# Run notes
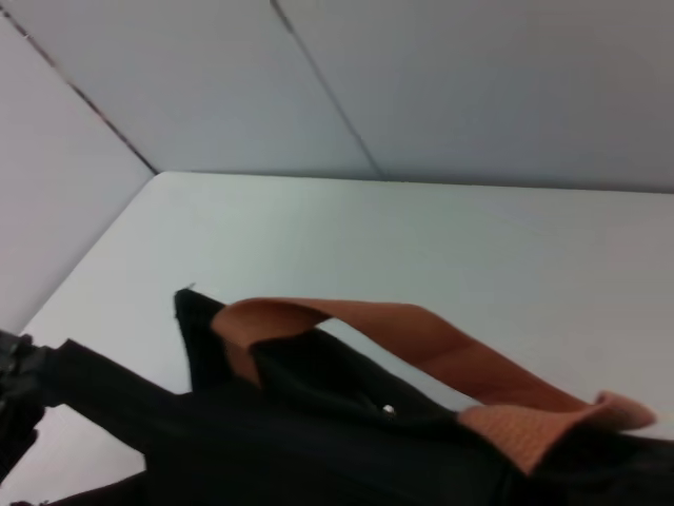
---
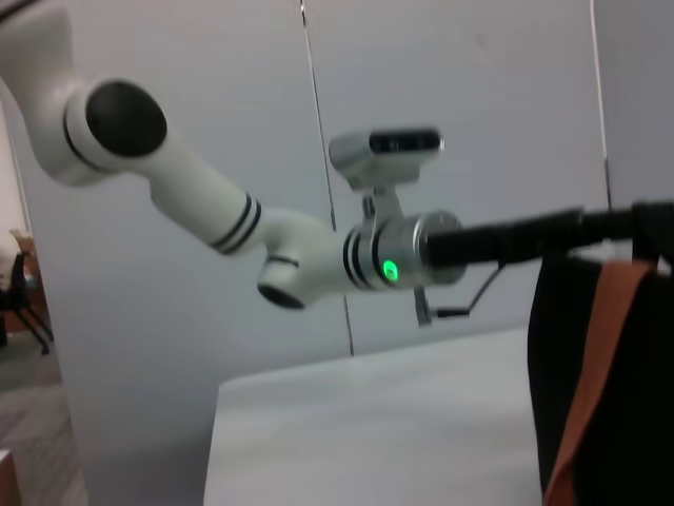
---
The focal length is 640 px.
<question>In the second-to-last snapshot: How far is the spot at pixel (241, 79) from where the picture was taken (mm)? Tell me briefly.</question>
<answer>Roughly 620 mm.</answer>
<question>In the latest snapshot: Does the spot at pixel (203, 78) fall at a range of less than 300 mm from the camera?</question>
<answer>no</answer>
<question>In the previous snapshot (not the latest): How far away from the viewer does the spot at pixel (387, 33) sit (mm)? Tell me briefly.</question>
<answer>About 473 mm.</answer>
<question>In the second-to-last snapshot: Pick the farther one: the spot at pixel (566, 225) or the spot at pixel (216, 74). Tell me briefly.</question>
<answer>the spot at pixel (216, 74)</answer>
